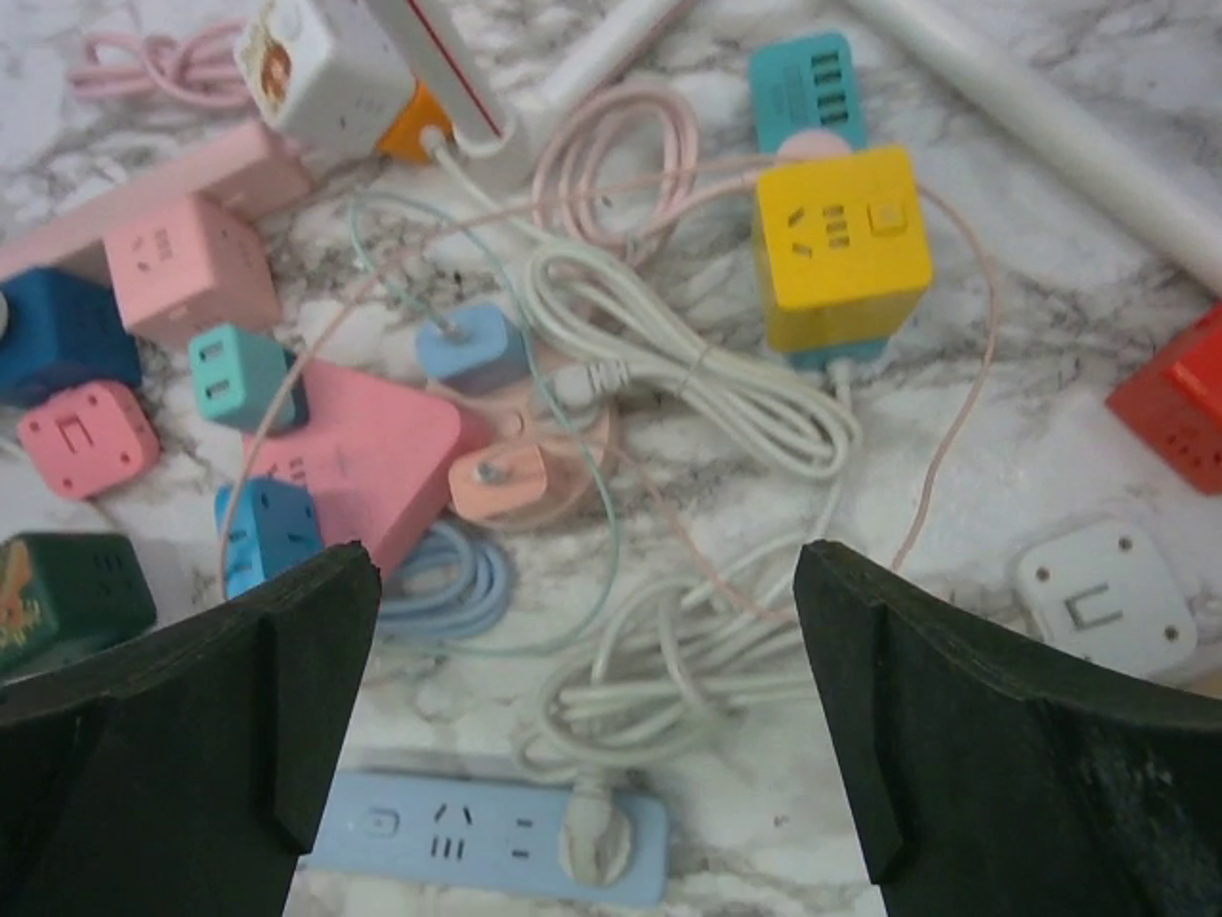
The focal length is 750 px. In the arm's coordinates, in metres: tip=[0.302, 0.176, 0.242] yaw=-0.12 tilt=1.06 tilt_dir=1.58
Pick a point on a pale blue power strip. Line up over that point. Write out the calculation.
Pale blue power strip: pixel (447, 831)
Going straight down, the gripper lands at: (706, 580)
Gap right in the picture ≈ -0.121 m
Gap up in the picture ≈ -0.113 m
Picture right, in the arm's axes = (cos(yaw), sin(yaw)) = (cos(-0.12), sin(-0.12)) = (0.993, -0.120)
Picture up, in the arm's axes = (-sin(yaw), cos(yaw)) = (0.120, 0.993)
Move = gap right × picture right + gap up × picture up = -0.121 × (0.993, -0.120) + (-0.113) × (0.120, 0.993) = (-0.134, -0.098) m
New position = tip + move = (0.302, 0.176) + (-0.134, -0.098) = (0.168, 0.078) m
Distance to move = √((-0.134)² + (-0.098)²) = 0.166 m
Lined up before the move (within 0.02 m)? 0.166 ≥ 0.02, so no
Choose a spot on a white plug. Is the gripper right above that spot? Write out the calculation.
White plug: pixel (596, 835)
Going straight down, the gripper lands at: (706, 580)
Gap right in the picture ≈ -0.045 m
Gap up in the picture ≈ -0.105 m
Picture right, in the arm's axes = (cos(yaw), sin(yaw)) = (cos(-0.12), sin(-0.12)) = (0.993, -0.120)
Picture up, in the arm's axes = (-sin(yaw), cos(yaw)) = (0.120, 0.993)
Move = gap right × picture right + gap up × picture up = -0.045 × (0.993, -0.120) + (-0.105) × (0.120, 0.993) = (-0.057, -0.099) m
New position = tip + move = (0.302, 0.176) + (-0.057, -0.099) = (0.245, 0.077) m
Distance to move = √((-0.057)² + (-0.099)²) = 0.114 m
Lined up (within 0.02 m)? 0.114 ≥ 0.02, so no
